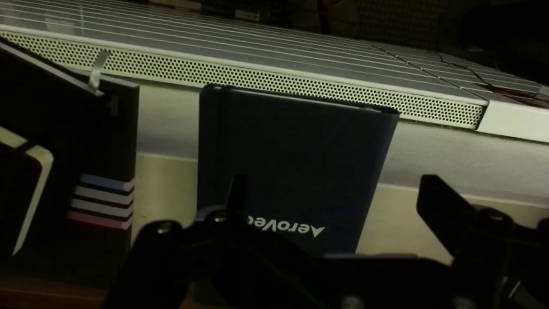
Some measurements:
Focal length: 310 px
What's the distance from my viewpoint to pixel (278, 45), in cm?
Roughly 59.3 cm from the viewpoint.
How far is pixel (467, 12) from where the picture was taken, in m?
1.152 m from the camera.
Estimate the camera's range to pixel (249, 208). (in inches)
The camera is 10.1 in from pixel (249, 208).
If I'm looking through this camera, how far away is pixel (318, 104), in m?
Roughly 0.218 m.
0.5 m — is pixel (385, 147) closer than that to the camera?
yes
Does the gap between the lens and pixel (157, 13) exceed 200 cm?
no
